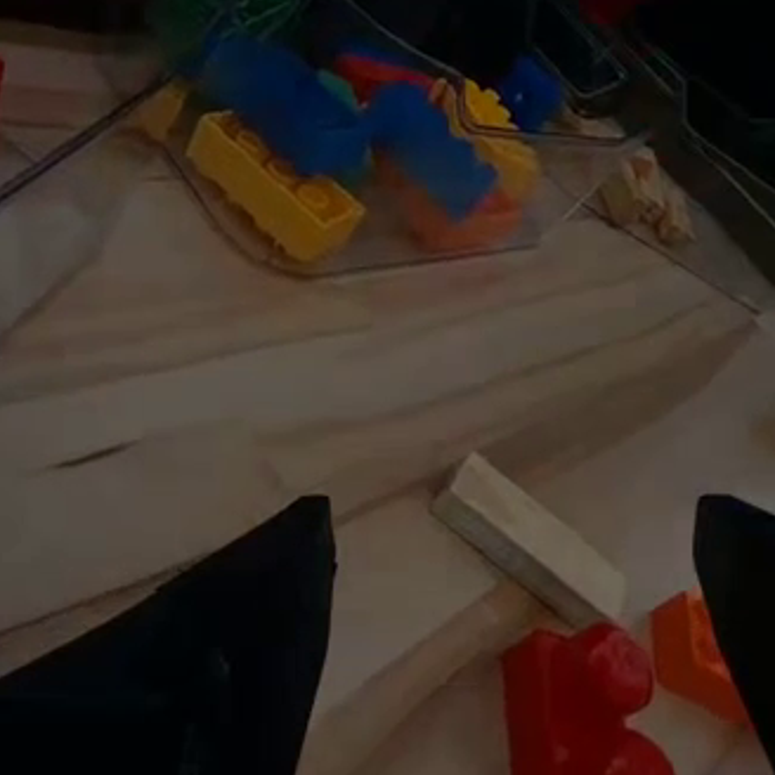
Check whether the width of the tan bar is under 10 millimeters.
Nope.
Estimate the real-world distance between the tan bar at (528, 537) and the red brick at (589, 712). [mm] No need to be exact.
69 millimeters.
Looking at this photo, what's the depth of the tan bar? [mm] No need to be exact.
279 millimeters.
How long is the tan bar in reality? [mm] No need to be exact.
81 millimeters.
